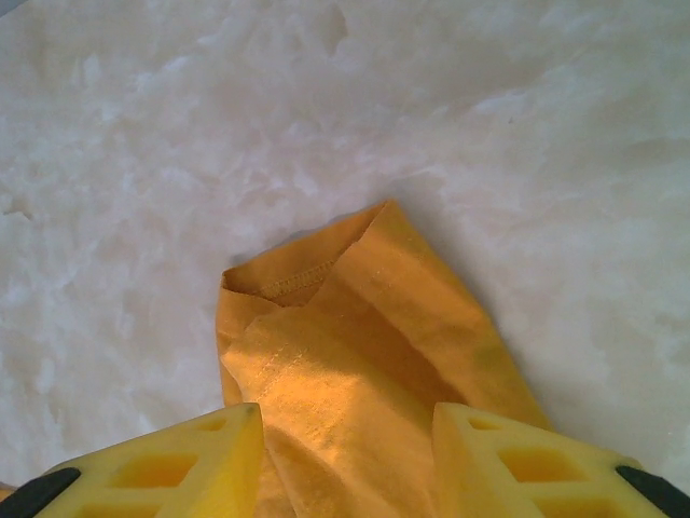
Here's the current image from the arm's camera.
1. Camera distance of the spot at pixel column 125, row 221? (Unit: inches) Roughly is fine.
Roughly 9 inches
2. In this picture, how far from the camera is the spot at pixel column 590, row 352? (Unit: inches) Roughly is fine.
Roughly 6 inches
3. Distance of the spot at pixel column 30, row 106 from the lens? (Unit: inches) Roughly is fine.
Roughly 10 inches
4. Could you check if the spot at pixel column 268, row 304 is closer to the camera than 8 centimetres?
No
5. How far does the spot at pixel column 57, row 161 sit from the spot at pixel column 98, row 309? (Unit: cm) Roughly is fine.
Roughly 9 centimetres
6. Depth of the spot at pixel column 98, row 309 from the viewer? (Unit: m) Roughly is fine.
Roughly 0.24 metres
